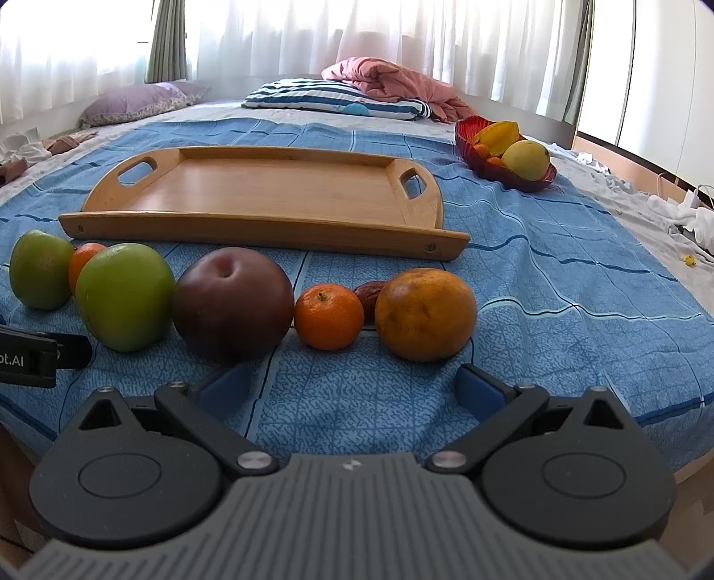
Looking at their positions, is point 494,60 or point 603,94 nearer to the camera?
point 603,94

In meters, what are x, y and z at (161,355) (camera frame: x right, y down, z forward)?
(-0.099, 0.037, 0.149)

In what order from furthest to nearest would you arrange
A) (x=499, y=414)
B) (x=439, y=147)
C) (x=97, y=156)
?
(x=439, y=147) → (x=97, y=156) → (x=499, y=414)

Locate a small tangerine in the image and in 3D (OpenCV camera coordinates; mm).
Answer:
(328, 316), at (-12, 15, 160)

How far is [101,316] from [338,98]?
116.5cm

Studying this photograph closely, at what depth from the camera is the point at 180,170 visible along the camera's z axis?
38.8cm

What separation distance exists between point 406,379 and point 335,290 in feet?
0.19

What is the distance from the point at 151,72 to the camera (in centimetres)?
122.2

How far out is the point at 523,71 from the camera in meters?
1.35

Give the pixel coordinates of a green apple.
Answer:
(40,277)

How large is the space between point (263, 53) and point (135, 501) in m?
1.91

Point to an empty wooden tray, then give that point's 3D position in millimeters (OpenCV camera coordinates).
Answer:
[268,188], at (-92, -105, 346)

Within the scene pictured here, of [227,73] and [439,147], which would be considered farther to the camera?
[227,73]

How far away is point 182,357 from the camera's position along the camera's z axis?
0.15 meters

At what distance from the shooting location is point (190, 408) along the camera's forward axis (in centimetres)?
7.3

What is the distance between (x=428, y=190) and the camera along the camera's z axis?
0.31 meters

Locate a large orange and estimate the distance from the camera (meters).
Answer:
(426,313), 0.147 meters

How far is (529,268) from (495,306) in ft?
0.34

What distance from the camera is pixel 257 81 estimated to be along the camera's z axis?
4.899ft

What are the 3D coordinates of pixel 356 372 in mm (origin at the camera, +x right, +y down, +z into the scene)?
(2, 42, 155)

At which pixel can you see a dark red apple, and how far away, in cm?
(232, 304), 13.9 cm

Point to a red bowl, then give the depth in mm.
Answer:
[487, 167], 514 mm

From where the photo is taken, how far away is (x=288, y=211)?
0.30 m
